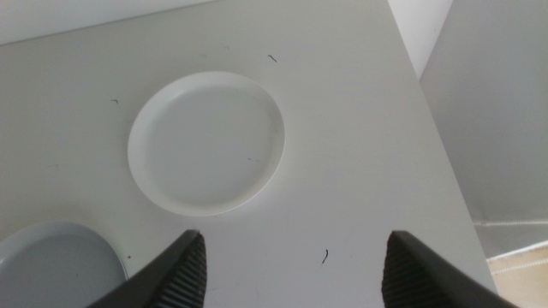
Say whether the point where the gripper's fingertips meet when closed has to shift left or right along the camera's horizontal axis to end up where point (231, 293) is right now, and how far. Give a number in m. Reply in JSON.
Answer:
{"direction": "left", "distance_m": 0.051}

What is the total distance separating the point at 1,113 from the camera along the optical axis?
0.528 meters

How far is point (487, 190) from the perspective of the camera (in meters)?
0.672

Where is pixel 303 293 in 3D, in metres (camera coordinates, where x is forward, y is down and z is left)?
(0.398, 0.144, -0.030)

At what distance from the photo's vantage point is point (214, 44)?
0.530 metres

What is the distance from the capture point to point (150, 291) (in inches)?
3.12

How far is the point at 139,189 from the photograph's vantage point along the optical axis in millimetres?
466

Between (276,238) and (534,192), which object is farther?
(534,192)

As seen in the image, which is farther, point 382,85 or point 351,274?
point 382,85

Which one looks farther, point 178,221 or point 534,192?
point 534,192

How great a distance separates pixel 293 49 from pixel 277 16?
59 millimetres

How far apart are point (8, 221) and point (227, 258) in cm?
27.9

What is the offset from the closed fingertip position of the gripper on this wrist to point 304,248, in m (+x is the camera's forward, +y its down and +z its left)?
(0.295, 0.070, -0.025)

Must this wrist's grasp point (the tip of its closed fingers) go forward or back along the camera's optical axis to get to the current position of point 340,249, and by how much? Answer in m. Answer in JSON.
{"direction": "forward", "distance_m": 0.290}

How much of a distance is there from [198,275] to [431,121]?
1.324 feet

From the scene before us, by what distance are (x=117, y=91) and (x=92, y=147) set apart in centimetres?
8.2

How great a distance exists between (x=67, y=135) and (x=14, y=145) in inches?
2.84

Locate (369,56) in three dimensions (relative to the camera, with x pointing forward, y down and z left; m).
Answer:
(0.493, -0.122, -0.121)

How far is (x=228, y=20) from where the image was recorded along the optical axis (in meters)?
0.543

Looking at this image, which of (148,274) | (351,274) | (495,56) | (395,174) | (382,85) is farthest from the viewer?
(495,56)

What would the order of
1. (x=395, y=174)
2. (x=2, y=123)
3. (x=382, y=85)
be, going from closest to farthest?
(x=395, y=174)
(x=382, y=85)
(x=2, y=123)

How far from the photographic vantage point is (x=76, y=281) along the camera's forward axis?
1.382 ft

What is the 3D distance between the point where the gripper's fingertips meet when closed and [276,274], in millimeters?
304

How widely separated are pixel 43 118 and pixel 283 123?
325mm

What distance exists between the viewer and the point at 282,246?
41.7 cm

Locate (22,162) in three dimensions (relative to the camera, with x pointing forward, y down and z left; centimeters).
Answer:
(49.7, 1.2, 32.1)

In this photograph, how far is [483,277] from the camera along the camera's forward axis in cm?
38.3
